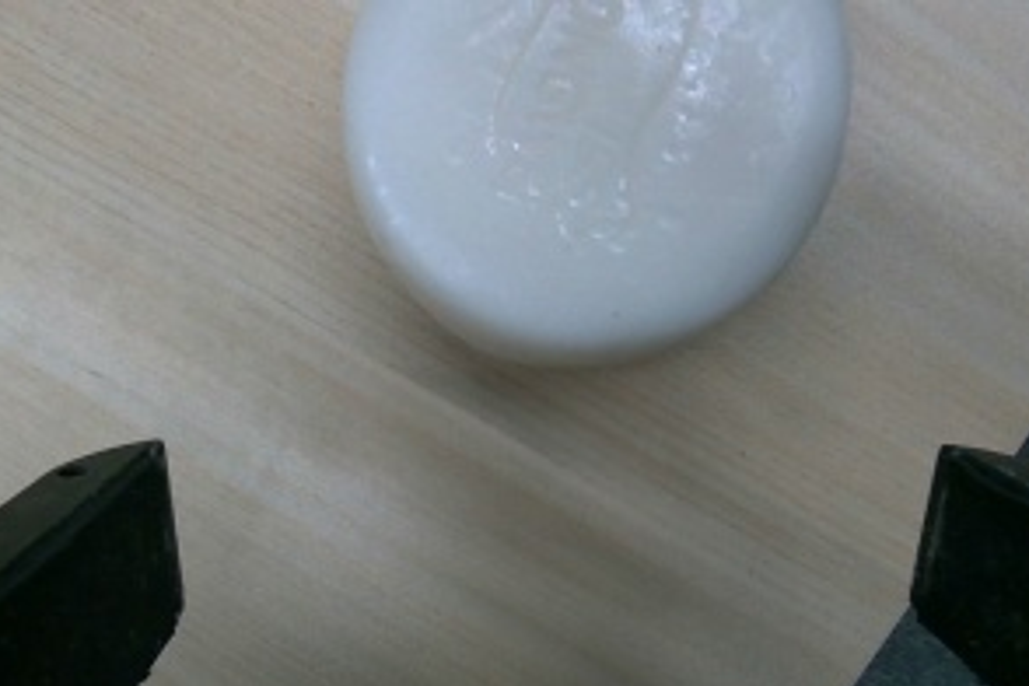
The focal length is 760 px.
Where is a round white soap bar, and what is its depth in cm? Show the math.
Pixel: (596, 138)
Edge pixels: (355, 182), (831, 182)
Apparent span = 831 - 355 = 476 px
Physical span ≈ 5.8 cm
Depth = focal length · physical span / apparent span = 760 · 5.8 / 476 = 9.3 cm
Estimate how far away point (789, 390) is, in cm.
13.0
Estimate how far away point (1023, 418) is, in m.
0.128
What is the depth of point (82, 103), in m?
0.130
